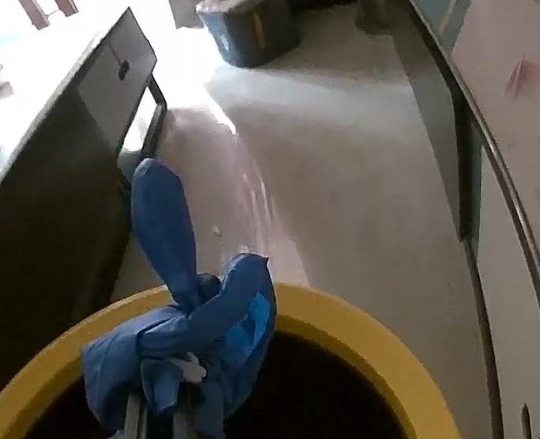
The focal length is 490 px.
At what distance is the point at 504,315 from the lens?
0.48 m

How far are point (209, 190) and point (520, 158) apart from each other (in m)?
0.91

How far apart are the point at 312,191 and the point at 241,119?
0.43 meters

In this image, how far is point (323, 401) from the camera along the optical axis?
0.26 metres

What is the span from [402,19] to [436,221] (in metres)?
0.40

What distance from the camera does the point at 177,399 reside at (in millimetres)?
103

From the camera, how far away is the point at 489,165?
48.3 cm

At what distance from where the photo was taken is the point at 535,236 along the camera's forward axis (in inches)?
13.02

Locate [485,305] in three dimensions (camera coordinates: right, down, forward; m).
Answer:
(0.321, 0.112, 0.660)

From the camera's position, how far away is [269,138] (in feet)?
4.35

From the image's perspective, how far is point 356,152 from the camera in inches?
46.12

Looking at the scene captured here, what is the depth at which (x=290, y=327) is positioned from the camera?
0.25m

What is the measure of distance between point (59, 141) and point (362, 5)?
1.18 m

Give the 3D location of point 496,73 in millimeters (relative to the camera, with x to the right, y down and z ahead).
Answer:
(264, -168, 495)

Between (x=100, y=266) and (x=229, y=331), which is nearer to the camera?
(x=229, y=331)

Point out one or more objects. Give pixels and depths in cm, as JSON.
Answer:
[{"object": "crumpled blue glove", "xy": [191, 317], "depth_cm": 11.2}, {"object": "dark table", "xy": [25, 167], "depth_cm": 77.8}]

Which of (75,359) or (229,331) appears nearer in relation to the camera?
(229,331)

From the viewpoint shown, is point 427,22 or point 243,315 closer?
point 243,315
